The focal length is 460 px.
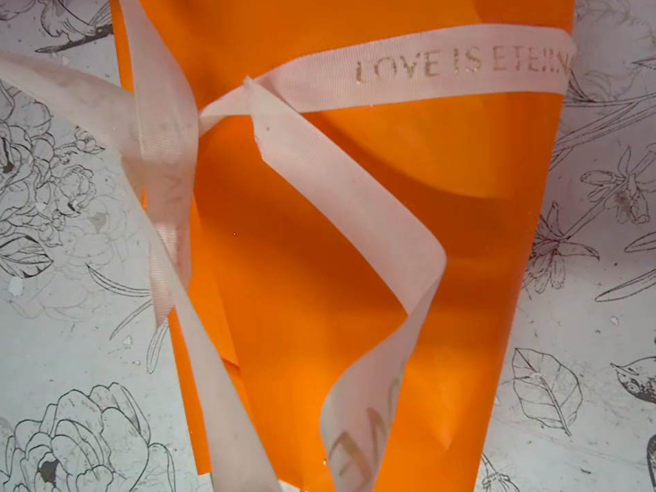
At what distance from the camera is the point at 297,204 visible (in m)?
0.196

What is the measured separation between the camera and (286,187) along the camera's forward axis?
197 mm

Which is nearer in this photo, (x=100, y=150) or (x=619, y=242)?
(x=619, y=242)

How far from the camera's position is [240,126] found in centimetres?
20.4

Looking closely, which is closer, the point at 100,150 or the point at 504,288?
the point at 504,288

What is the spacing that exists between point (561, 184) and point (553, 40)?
0.082m

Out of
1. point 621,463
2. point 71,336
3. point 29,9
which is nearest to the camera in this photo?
point 621,463

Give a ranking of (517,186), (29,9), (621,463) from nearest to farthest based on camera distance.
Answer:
(517,186) < (621,463) < (29,9)

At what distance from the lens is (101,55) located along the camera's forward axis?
31.8 centimetres

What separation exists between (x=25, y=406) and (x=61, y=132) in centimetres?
17.0

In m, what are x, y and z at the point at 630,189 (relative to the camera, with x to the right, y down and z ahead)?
(0.165, -0.028, 0.245)

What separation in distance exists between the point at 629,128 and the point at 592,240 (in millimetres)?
61

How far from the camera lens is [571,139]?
25.3cm

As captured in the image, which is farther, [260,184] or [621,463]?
[621,463]

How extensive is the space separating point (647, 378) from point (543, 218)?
0.096 metres

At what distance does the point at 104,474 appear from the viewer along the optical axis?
0.974 ft

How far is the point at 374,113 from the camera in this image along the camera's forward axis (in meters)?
0.188

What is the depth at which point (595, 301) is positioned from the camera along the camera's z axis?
245mm

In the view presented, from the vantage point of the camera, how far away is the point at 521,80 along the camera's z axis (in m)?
0.184

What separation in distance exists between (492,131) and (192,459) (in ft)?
0.802

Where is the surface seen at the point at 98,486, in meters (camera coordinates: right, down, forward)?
(-0.144, 0.142, 0.297)

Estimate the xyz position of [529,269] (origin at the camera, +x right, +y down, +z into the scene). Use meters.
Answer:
(0.113, 0.012, 0.253)

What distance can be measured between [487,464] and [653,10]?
0.826ft
